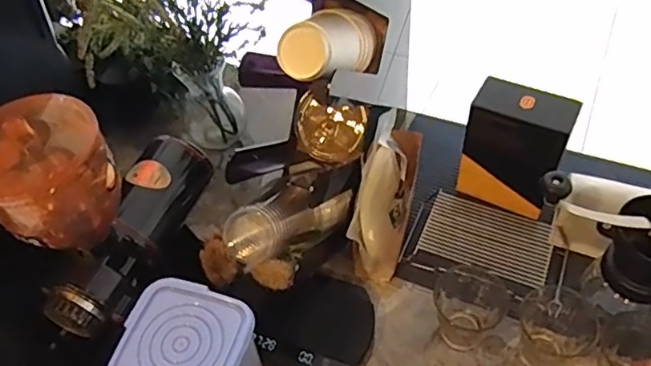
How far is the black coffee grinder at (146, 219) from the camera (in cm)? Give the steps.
Endpoints: (196, 146), (63, 330)
Actual size ≈ 23.0 cm
Size in pixels = √((196 - 63)² + (330 - 146)²) = 227 px
Focal length ≈ 560 px
Distance = focal length × actual size / size in pixels = 560 × 23.0 / 227 = 56.7 cm
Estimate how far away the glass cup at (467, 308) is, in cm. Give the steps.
Endpoints: (466, 264), (466, 350)
Actual size ≈ 9.9 cm
Size in pixels = 350 - 264 = 86 px
Distance = focal length × actual size / size in pixels = 560 × 9.9 / 86 = 64.5 cm
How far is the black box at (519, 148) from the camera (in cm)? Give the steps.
Endpoints: (533, 88), (490, 204)
Actual size ≈ 15.8 cm
Size in pixels = √((533 - 490)² + (204 - 88)²) = 124 px
Distance = focal length × actual size / size in pixels = 560 × 15.8 / 124 = 71.4 cm
